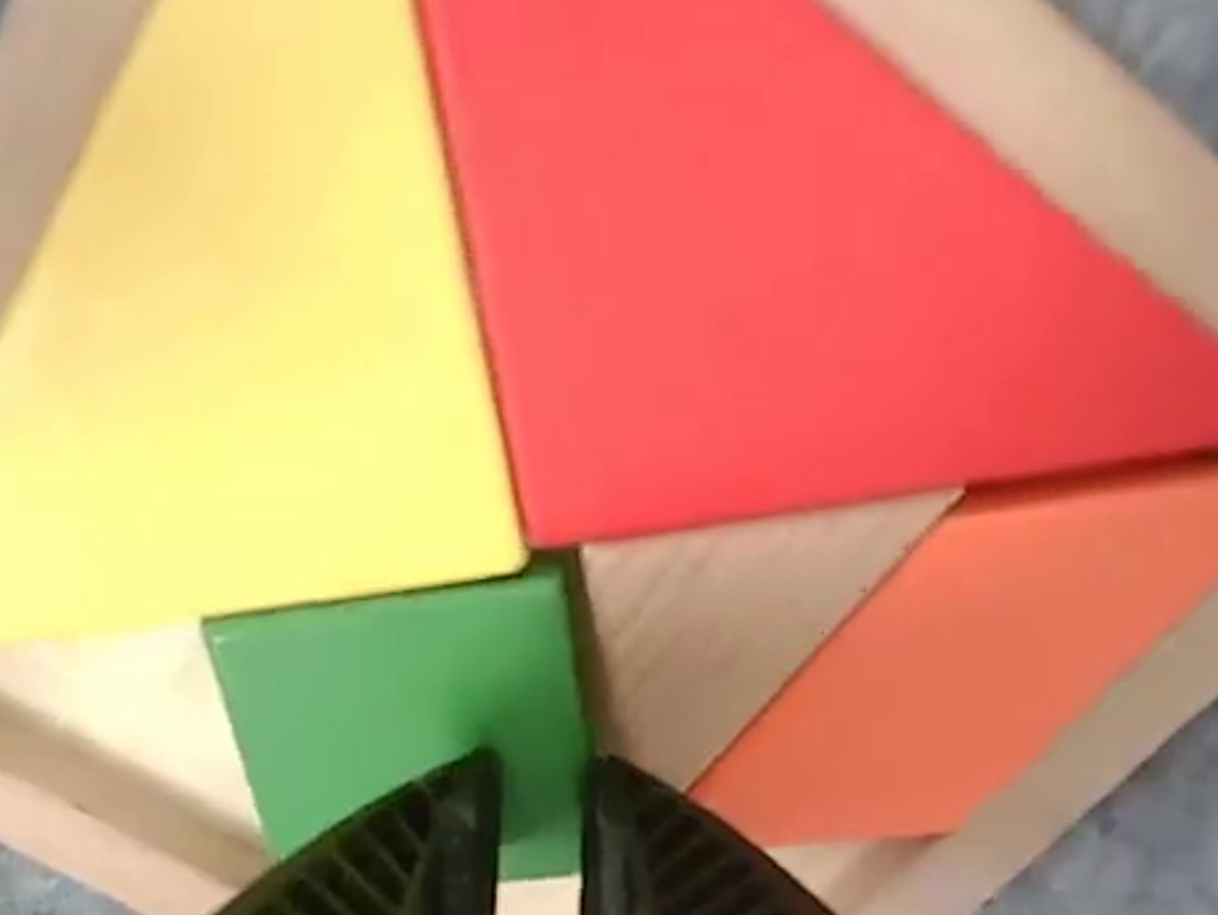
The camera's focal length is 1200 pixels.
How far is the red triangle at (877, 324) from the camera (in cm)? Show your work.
True size ≈ 3.8 cm
Opposite edges: (832, 17), (902, 493)
Size in pixels = √((902 - 832)² + (493 - 17)²) = 481 px
Distance from the camera = focal length · true size / size in pixels = 1200 · 3.8 / 481 = 9.5 cm
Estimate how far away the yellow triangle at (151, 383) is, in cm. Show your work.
True size ≈ 4.6 cm
Opposite edges: (108, 97), (188, 620)
Size in pixels = √((188 - 108)² + (620 - 97)²) = 529 px
Distance from the camera = focal length · true size / size in pixels = 1200 · 4.6 / 529 = 10.4 cm
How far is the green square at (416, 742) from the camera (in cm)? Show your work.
True size ≈ 3.5 cm
Opposite edges: (246, 774), (584, 712)
Size in pixels = √((584 - 246)² + (774 - 712)²) = 344 px
Distance from the camera = focal length · true size / size in pixels = 1200 · 3.5 / 344 = 12.2 cm
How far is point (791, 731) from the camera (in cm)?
11.7
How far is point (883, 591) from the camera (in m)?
0.109
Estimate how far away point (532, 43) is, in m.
0.091
